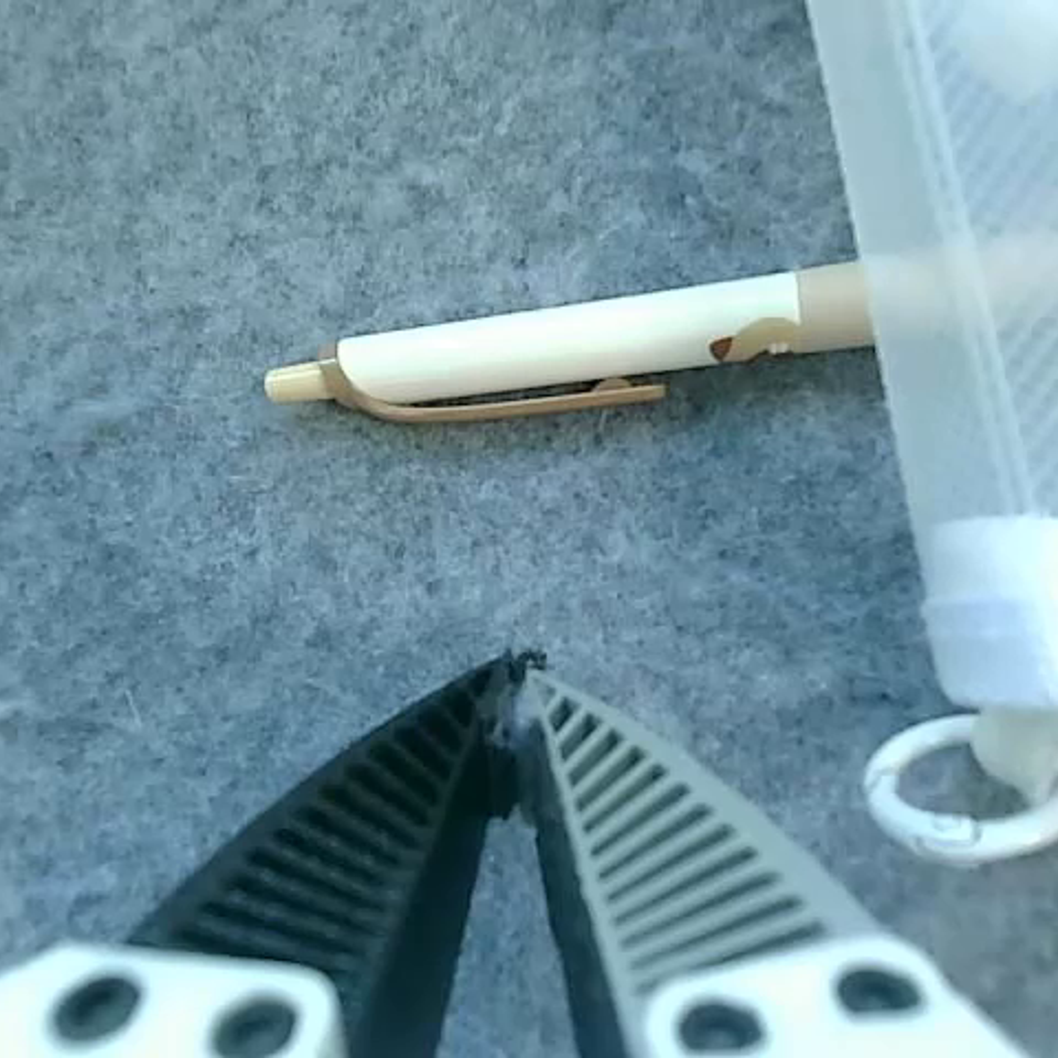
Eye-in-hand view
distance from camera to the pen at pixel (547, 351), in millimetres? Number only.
133

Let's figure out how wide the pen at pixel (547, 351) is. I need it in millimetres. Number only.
14

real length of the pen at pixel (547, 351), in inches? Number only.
3.2

